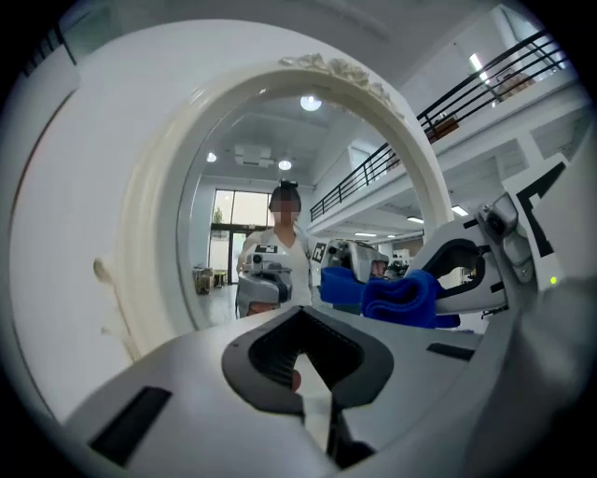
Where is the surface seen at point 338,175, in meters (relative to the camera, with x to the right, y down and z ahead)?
(1.476, -2.407, 5.116)

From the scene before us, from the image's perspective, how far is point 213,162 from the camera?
5213 mm

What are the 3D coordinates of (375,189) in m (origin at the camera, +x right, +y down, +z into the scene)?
(1.766, -1.125, 2.985)

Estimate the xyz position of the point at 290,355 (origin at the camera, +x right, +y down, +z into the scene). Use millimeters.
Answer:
(-7, 85, 84)

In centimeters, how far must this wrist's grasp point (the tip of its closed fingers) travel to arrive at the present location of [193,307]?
10.8

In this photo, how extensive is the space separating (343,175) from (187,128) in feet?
17.85

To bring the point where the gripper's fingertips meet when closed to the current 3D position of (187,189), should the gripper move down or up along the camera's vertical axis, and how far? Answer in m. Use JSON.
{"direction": "up", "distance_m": 0.101}

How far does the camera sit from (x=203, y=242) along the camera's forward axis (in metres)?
5.44

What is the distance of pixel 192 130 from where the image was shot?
0.10 metres

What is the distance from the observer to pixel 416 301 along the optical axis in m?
0.08

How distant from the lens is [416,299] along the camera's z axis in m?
0.08

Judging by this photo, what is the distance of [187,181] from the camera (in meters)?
0.12

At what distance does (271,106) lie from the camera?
10.884ft

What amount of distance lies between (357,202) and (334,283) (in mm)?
3935

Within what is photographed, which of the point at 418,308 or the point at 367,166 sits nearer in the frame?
the point at 418,308

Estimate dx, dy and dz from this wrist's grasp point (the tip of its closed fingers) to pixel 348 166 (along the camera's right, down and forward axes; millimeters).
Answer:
(1688, -2528, 4403)

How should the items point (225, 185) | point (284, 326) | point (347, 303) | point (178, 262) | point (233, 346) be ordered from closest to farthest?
point (233, 346) → point (284, 326) → point (178, 262) → point (347, 303) → point (225, 185)

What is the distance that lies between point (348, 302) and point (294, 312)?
0.442 ft

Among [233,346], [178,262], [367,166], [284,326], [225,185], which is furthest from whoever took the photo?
[225,185]

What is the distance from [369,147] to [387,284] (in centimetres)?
568.0

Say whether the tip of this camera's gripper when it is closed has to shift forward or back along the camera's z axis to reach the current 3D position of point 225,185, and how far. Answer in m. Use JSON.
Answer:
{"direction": "forward", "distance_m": 5.925}

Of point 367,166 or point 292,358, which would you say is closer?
point 292,358

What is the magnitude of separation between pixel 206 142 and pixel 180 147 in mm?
42

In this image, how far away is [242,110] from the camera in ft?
0.53

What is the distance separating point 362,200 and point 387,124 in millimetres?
3633

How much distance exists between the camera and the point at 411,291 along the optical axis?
8.8cm
